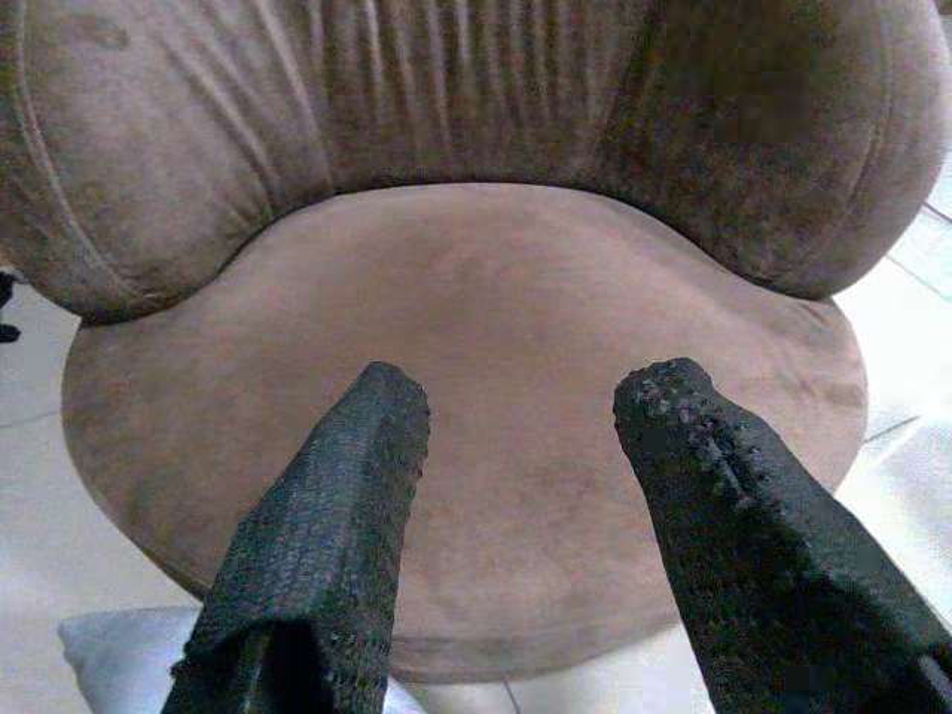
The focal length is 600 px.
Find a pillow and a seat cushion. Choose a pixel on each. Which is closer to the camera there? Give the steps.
Pillow: pixel (121, 653), depth ≈ 39.7 cm
Seat cushion: pixel (516, 298), depth ≈ 58.2 cm
Compare the depths: 39.7 < 58.2
Closer: pillow
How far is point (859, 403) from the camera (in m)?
0.58
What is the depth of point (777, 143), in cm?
57.9
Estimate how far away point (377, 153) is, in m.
0.71
